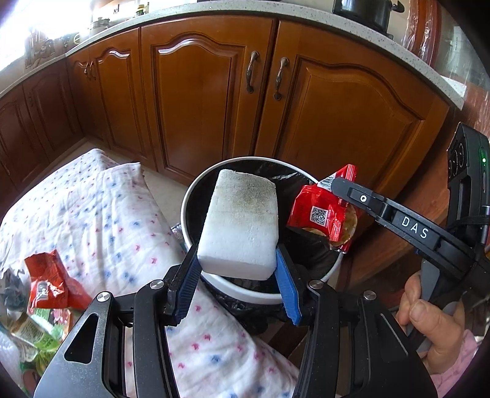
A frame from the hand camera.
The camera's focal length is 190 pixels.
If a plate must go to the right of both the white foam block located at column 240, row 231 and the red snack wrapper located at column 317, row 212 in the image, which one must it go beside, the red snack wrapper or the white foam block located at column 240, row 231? the red snack wrapper
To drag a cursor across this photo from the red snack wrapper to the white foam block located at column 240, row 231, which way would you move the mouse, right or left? left
